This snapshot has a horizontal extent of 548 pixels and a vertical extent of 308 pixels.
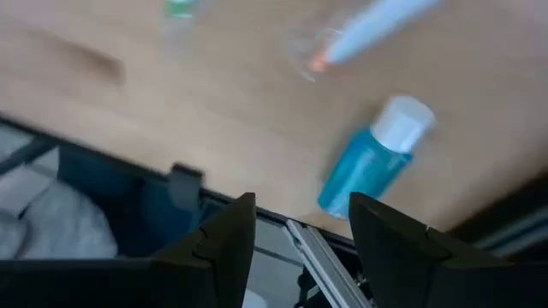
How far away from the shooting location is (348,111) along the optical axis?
163mm

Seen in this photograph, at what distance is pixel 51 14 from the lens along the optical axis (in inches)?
6.19

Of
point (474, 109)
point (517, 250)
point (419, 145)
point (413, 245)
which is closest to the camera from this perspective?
point (413, 245)

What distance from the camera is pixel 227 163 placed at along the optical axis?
220 millimetres

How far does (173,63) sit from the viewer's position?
164 millimetres

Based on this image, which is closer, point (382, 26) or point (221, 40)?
point (382, 26)

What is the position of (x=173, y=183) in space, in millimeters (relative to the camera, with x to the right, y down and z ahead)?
(-89, 24, 242)

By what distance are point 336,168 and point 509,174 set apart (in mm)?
106

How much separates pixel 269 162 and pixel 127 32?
4.77 inches

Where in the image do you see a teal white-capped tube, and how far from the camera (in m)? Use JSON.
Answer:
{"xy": [372, 167], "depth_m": 0.170}

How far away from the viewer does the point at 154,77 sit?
0.572 feet

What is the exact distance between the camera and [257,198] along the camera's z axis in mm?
245

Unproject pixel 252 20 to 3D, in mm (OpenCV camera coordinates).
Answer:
(-12, -67, 138)

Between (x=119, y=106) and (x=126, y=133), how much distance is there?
2.7cm

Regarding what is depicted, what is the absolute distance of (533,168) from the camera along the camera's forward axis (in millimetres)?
164

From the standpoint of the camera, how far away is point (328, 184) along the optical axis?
200 millimetres

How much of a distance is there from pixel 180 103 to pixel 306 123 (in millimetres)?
85

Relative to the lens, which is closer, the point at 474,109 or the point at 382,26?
the point at 382,26
